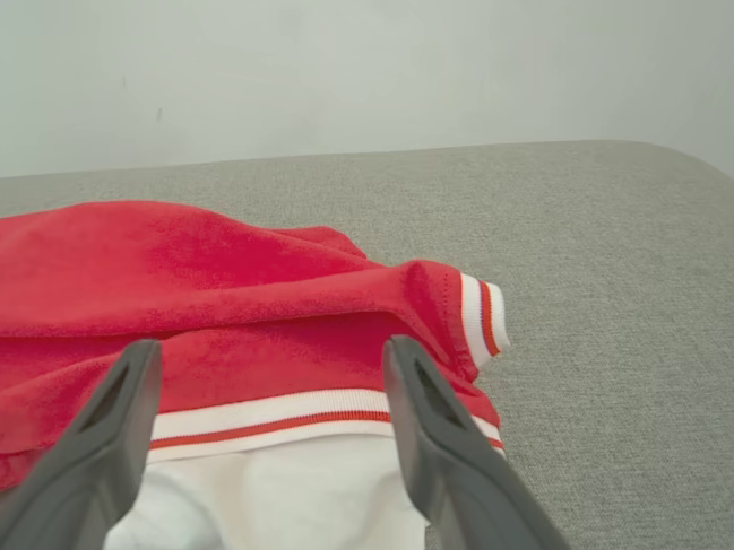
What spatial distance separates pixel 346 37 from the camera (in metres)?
0.624

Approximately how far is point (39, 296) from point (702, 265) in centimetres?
34.9

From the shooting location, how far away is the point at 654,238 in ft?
1.198

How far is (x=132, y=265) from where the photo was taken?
23.9 centimetres

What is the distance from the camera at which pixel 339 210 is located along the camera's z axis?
377 mm

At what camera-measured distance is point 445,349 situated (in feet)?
0.687

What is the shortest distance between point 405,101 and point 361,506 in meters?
0.561

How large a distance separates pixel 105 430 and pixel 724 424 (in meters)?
0.247

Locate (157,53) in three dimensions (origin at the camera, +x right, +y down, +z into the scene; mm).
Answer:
(-227, -241, 605)

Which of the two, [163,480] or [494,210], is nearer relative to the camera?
[163,480]

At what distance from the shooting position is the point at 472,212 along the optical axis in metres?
0.382

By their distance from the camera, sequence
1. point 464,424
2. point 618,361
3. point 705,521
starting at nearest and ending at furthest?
point 464,424, point 705,521, point 618,361

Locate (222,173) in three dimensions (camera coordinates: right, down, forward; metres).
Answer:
(-0.116, -0.081, 0.443)

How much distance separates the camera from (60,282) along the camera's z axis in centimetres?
23.1

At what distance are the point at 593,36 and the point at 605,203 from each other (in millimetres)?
331

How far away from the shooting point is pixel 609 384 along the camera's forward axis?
0.252 metres

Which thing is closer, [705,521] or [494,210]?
[705,521]

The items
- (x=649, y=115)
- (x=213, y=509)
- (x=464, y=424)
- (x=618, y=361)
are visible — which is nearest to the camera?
(x=464, y=424)

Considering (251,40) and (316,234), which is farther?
(251,40)

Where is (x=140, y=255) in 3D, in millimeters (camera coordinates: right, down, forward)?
(-102, -9, 242)

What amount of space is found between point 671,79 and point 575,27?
0.435ft

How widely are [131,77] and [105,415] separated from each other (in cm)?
62.1

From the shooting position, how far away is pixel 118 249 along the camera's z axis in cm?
24.5
